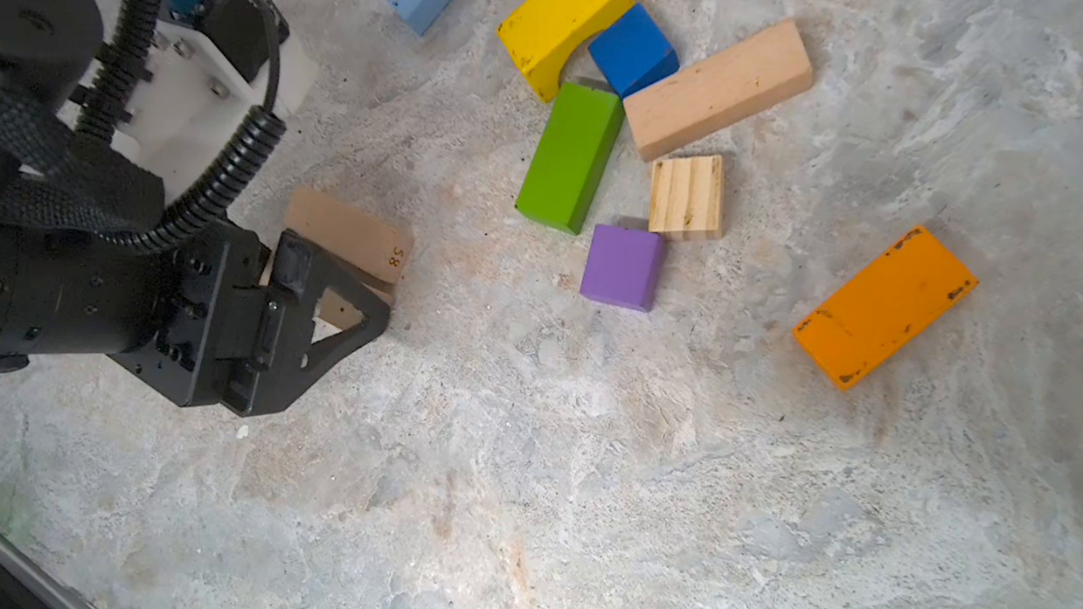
> After a 180-degree roll of the camera about its lens axis, is the green wooden bar at (571, 156) pictured to the right or left of the orange wooden bar at (885, 307)?
1: left 2: right
2
> After rotating the image 360 degrees, is the yellow arched wooden block at (564, 17) on the left or right of the orange wooden bar at (885, 307)?
1: left 2: right
1
